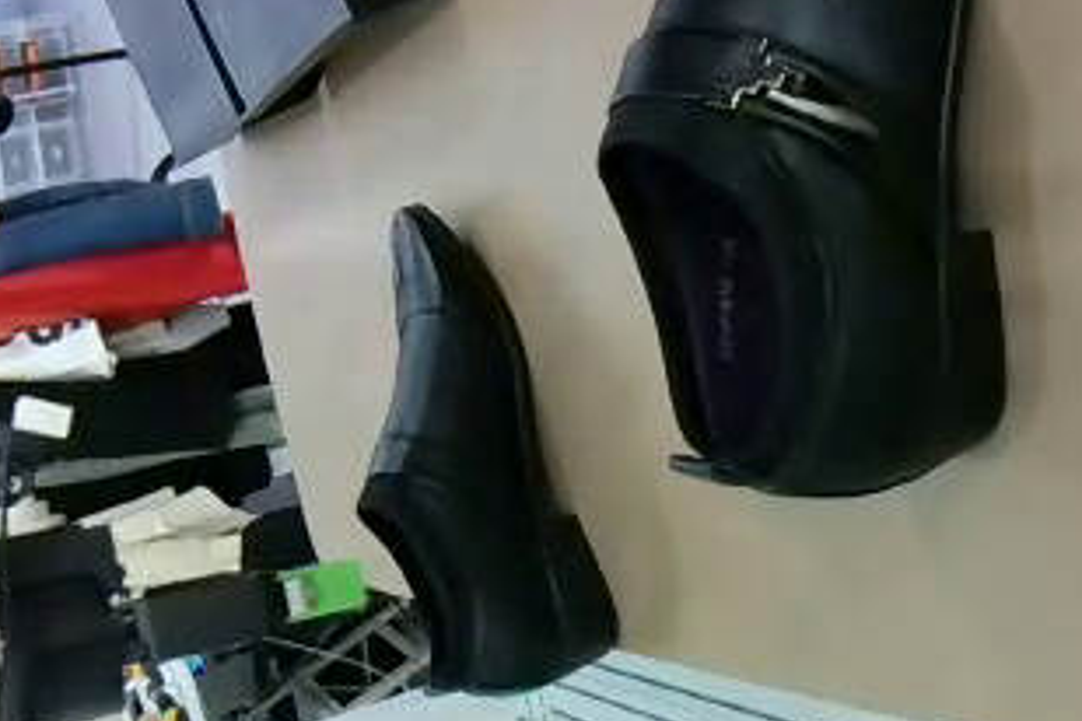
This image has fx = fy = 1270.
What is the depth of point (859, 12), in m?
0.342
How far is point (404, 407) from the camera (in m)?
0.653
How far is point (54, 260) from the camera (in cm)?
172.9
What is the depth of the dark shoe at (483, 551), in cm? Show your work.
Real size ≈ 22.2 cm
Edge pixels: (395, 301), (531, 687)
Size in the image = sqrt((531 - 395)^2 + (687 - 301)^2) = 409 px
Distance from the camera = focal length * real size / size in the image = 1270 * 22.2 / 409 = 68.9 cm
